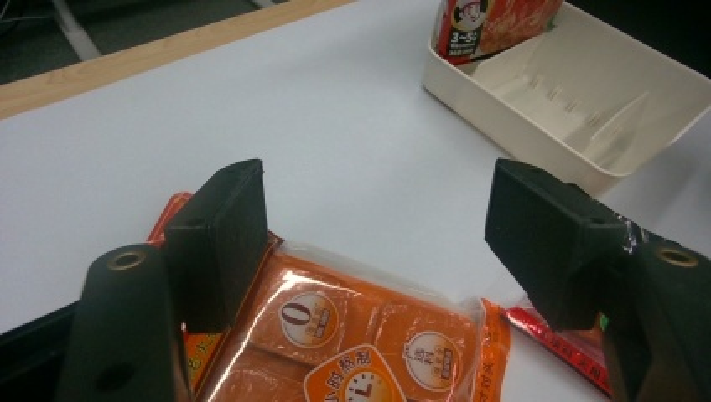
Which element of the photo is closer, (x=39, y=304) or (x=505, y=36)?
(x=39, y=304)

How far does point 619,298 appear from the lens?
71 millimetres

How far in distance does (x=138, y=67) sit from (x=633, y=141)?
53.1 cm

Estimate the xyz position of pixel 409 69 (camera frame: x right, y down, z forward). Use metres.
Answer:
(0.065, -0.157, 0.431)

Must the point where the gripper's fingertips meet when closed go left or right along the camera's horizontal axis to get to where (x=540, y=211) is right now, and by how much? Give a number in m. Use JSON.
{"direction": "right", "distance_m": 0.039}

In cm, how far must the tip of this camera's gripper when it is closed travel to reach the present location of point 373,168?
22.8

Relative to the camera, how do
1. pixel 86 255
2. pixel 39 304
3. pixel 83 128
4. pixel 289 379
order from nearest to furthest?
1. pixel 289 379
2. pixel 39 304
3. pixel 86 255
4. pixel 83 128

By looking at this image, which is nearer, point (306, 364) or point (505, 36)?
point (306, 364)

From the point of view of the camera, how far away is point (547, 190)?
0.284 feet

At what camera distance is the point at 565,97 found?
41.3 cm

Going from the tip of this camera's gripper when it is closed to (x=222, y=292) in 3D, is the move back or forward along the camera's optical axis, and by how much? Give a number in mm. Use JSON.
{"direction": "back", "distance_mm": 33}

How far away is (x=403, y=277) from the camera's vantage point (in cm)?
27.3

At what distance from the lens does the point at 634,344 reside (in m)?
0.066

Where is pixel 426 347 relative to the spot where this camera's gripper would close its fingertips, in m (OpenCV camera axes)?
(0.040, 0.095, 0.118)

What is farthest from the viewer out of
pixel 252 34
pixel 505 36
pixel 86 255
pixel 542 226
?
pixel 252 34

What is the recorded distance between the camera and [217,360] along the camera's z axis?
0.210 meters

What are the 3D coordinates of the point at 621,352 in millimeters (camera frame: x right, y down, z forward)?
(50, 28, 67)

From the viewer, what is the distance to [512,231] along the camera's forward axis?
0.095 metres

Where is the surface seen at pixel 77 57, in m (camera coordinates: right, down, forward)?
(-1.032, -0.536, 1.342)

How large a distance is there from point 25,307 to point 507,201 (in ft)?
0.941

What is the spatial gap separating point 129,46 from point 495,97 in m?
1.587

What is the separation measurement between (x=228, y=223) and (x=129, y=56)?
1.413ft

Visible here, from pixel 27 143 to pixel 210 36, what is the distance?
0.766ft

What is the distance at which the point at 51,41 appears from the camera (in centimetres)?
138.2

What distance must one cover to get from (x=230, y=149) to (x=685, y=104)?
1.394 ft

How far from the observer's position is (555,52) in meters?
0.402

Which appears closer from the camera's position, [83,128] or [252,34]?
[83,128]
